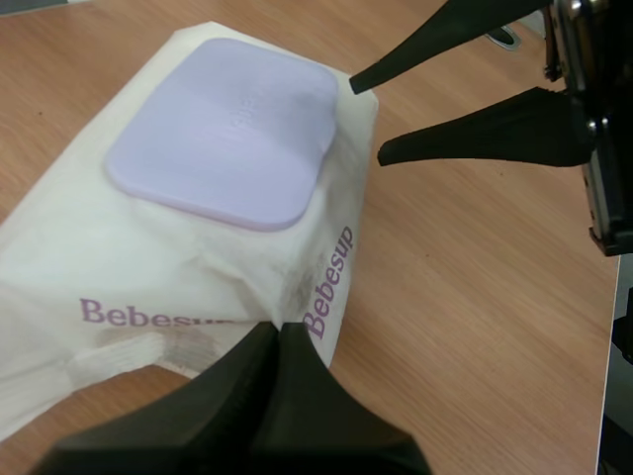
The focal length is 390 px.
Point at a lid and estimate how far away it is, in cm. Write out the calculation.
Location: (226, 132)
Edge pixels: (143, 105), (323, 159)
Size in pixels = √((323 - 143)² + (159 - 105)²) = 188 px
Actual size ≈ 7.3 cm
Depth = focal length × actual size / size in pixels = 390 × 7.3 / 188 = 15.1 cm
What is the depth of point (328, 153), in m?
0.17
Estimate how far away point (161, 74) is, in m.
0.16
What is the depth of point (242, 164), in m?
0.14
